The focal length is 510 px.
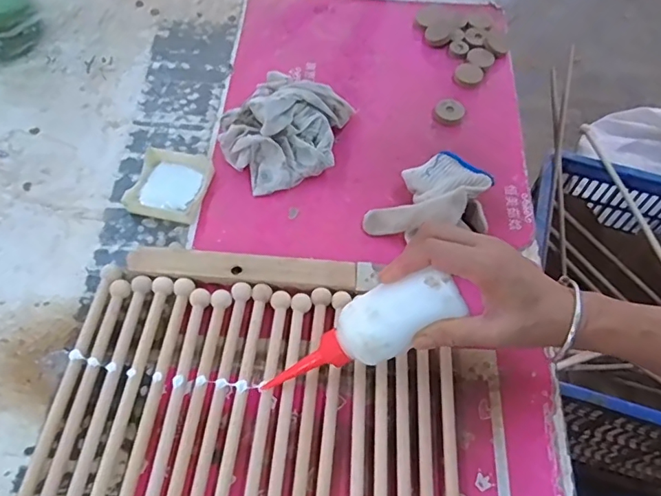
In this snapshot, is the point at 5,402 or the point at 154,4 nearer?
the point at 5,402

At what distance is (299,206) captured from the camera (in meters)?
0.55

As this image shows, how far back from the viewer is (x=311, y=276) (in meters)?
0.48

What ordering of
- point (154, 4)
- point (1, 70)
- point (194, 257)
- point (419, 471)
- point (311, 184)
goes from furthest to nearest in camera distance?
point (154, 4)
point (1, 70)
point (311, 184)
point (194, 257)
point (419, 471)

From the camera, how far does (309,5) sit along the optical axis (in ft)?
2.33

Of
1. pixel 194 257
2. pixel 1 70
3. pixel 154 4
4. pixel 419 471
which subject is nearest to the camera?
pixel 419 471

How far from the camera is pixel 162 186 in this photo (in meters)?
0.55

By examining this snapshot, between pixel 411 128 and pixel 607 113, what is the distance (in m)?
1.14

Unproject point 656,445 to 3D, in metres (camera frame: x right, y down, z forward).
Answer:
(0.509, 0.308, 0.747)

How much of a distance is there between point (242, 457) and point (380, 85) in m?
0.45

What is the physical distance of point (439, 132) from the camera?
58.9 centimetres

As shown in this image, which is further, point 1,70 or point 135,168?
point 1,70

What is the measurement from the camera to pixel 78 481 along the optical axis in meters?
0.40

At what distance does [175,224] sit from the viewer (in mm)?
531

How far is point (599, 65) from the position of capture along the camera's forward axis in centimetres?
158.2

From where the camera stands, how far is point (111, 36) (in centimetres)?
67.4

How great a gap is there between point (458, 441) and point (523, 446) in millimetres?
56

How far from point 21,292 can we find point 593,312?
0.50m

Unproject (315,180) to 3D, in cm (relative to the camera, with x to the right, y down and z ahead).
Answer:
(-1.5, -7.2, 55.9)

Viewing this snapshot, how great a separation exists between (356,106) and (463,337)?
1.109 ft

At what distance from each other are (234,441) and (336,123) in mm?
348

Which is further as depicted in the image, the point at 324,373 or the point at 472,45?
the point at 472,45

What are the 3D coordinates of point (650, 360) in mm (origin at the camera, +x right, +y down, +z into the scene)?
(235, 83, 354)
